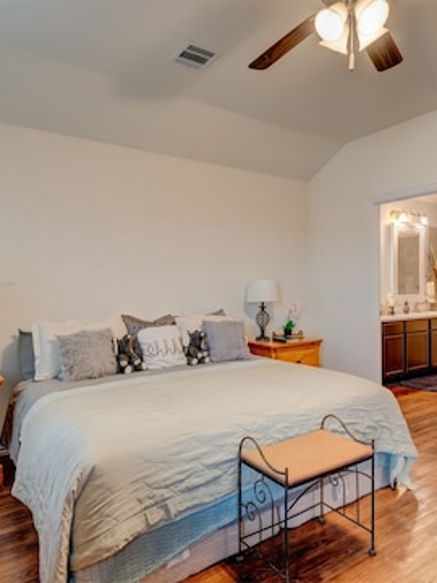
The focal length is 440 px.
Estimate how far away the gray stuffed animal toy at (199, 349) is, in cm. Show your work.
Edges: (197, 329), (197, 365)
Physical size ≈ 27.9 cm
Size in the image = 365 - 329 = 36 px
Depth = focal length × physical size / size in the image = 440 × 27.9 / 36 = 341.0 cm
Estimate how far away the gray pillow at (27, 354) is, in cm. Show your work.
Edges: (24, 329), (26, 379)
Physical size ≈ 37.8 cm
Size in the image = √((26 - 24)² + (379 - 329)²) = 50 px
Depth = focal length × physical size / size in the image = 440 × 37.8 / 50 = 332.6 cm
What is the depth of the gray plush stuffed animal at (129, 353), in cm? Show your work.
Edges: (125, 334), (132, 372)
Physical size ≈ 28.2 cm
Size in the image = √((132 - 125)² + (372 - 334)²) = 39 px
Depth = focal length × physical size / size in the image = 440 × 28.2 / 39 = 318.2 cm
